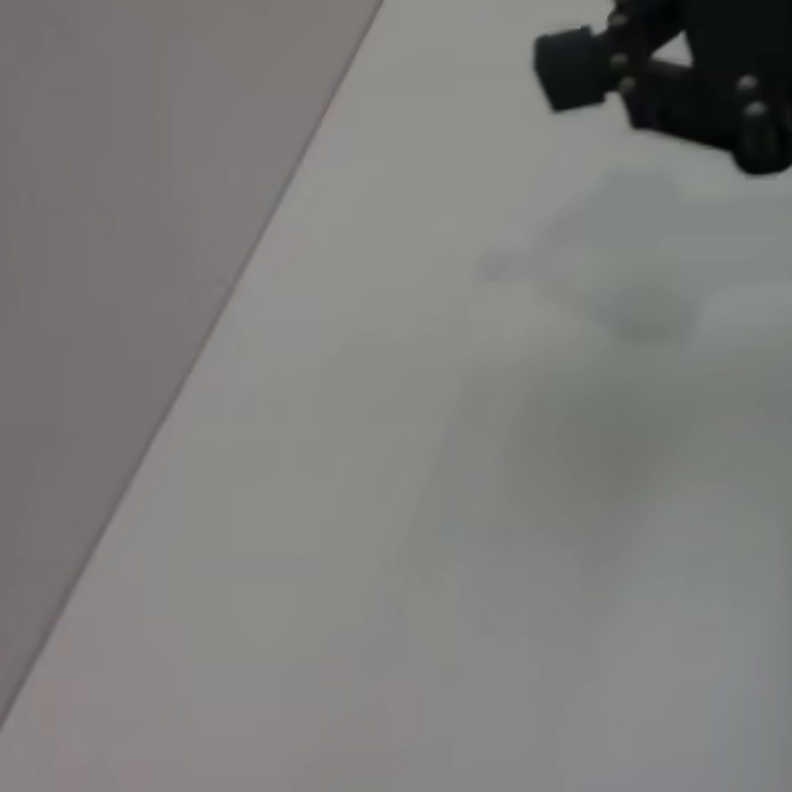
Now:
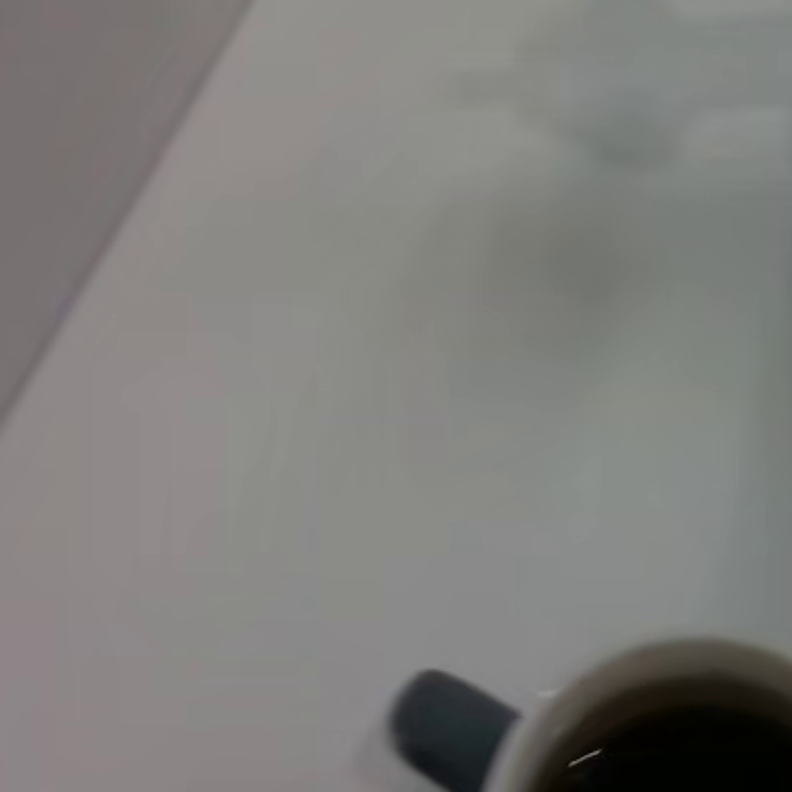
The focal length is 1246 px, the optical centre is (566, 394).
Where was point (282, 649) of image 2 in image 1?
out of view
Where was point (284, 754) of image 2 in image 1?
out of view
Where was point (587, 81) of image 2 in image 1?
[605, 261]
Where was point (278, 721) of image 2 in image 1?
out of view
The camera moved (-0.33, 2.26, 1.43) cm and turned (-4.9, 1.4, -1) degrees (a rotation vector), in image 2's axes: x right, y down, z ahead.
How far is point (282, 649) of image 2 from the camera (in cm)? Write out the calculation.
Same point in image 1: out of view, so can't triangulate
Depth by eye ≈ 33.9 cm
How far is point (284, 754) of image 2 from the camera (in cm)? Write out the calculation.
Same point in image 1: out of view, so can't triangulate
Depth by eye ≈ 32.3 cm
